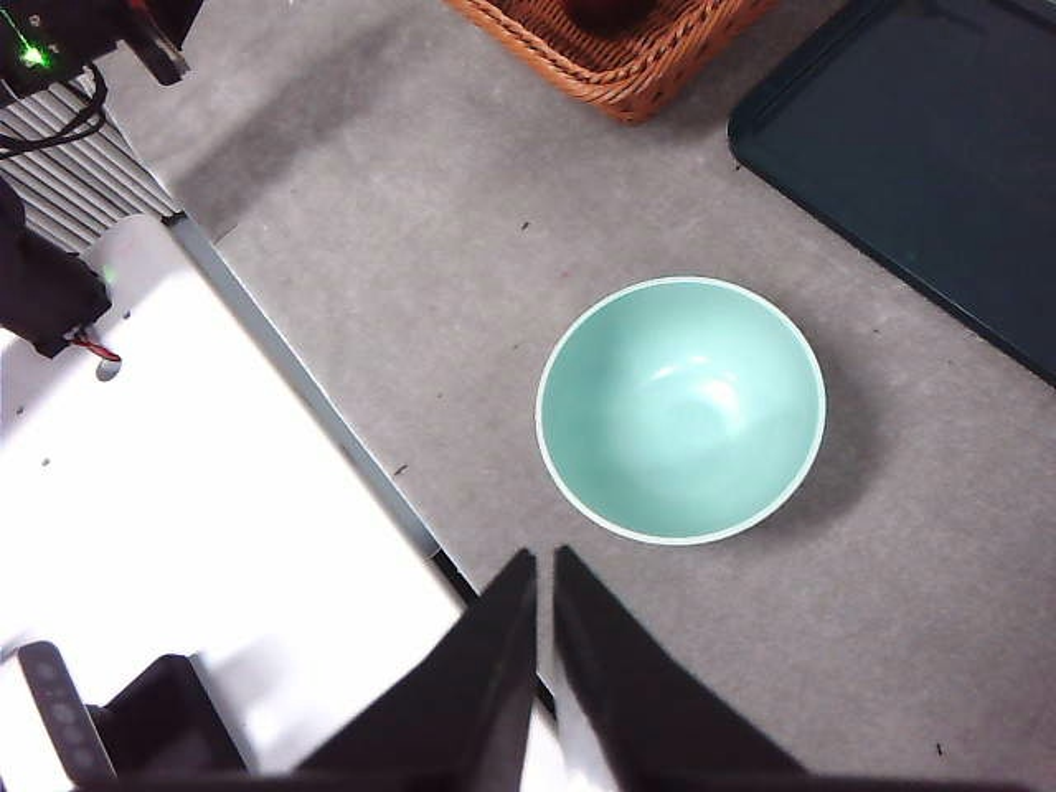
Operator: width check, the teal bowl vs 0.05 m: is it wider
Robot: Yes.
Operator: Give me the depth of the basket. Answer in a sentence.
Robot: I'd estimate 0.371 m.
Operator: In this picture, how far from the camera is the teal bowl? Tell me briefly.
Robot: About 0.368 m.
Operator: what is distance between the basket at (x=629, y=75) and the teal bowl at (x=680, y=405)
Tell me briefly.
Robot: Best guess: 0.166 m.
